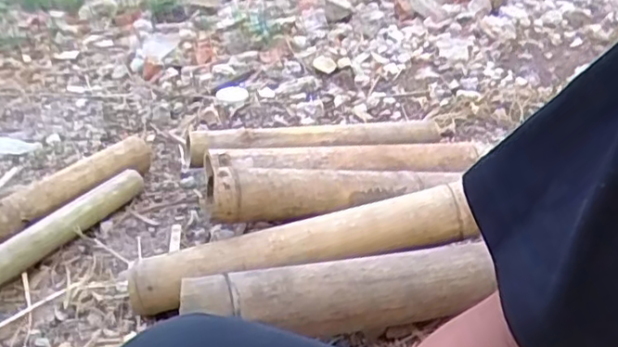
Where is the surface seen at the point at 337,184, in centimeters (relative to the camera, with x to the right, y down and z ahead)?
(4.5, 1.7, 99.1)

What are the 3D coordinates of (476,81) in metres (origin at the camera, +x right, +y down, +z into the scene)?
(0.419, -0.231, 1.559)

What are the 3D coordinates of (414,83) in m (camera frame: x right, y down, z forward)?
(0.268, -0.230, 1.583)

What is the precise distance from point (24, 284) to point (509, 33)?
1410 millimetres

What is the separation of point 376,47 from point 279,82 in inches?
12.50

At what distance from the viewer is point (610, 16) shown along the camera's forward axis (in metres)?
1.865

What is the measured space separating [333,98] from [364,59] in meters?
0.228

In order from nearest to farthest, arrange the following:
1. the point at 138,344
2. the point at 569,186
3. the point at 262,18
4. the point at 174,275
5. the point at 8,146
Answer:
the point at 569,186
the point at 138,344
the point at 174,275
the point at 8,146
the point at 262,18

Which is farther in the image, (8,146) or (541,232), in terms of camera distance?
(8,146)

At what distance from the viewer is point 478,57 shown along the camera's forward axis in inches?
65.59

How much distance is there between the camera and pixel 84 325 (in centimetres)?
96.7

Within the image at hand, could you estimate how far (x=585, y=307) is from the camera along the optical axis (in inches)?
11.46

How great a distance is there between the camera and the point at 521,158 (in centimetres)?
35.2

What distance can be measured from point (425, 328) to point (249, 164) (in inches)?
14.59

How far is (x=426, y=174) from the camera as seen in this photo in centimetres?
106.4

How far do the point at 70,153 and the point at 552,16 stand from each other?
1.420 metres

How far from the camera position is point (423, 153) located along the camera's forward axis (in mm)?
1139

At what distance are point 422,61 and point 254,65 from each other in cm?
45.2

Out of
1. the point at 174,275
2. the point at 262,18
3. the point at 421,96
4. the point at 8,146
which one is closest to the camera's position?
the point at 174,275

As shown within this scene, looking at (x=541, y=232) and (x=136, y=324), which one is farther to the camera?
(x=136, y=324)

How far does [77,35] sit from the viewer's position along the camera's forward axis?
1.915 meters

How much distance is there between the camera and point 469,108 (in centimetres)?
143.7

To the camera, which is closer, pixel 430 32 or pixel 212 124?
pixel 212 124
